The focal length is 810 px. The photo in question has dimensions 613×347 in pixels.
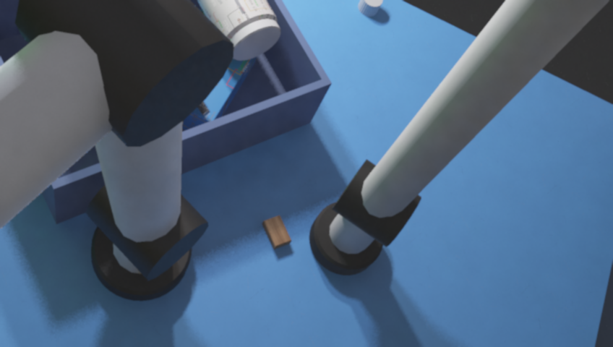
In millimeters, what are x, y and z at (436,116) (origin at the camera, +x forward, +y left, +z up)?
(774, -125, 54)

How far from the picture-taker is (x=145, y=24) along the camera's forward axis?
49.7cm

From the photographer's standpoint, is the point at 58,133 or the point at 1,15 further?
the point at 1,15

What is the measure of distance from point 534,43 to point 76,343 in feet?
2.23

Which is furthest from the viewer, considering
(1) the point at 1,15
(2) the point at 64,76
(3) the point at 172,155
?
(1) the point at 1,15

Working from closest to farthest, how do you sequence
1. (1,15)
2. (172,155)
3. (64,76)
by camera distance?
1. (64,76)
2. (172,155)
3. (1,15)

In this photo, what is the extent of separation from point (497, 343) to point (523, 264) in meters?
0.14

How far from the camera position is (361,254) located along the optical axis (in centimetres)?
112.1

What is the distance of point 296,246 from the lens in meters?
1.14

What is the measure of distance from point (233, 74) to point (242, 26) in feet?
0.27

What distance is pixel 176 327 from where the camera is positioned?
1052mm

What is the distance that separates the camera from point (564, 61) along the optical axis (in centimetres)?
239.9

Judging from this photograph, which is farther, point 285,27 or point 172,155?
point 285,27

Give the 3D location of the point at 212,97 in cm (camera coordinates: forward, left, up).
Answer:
(113.5, 13.2, 10.6)

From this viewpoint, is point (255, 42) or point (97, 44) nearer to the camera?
point (97, 44)

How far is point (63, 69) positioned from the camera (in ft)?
1.62

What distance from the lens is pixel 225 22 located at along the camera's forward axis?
3.649 feet

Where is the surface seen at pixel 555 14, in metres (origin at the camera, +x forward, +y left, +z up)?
(0.594, -0.183, 0.117)

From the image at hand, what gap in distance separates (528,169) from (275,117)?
438mm

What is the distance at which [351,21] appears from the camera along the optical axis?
1328 millimetres

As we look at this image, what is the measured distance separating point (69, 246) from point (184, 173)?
189 millimetres

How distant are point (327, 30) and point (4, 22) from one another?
0.49m

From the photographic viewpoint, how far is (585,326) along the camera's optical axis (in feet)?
3.95
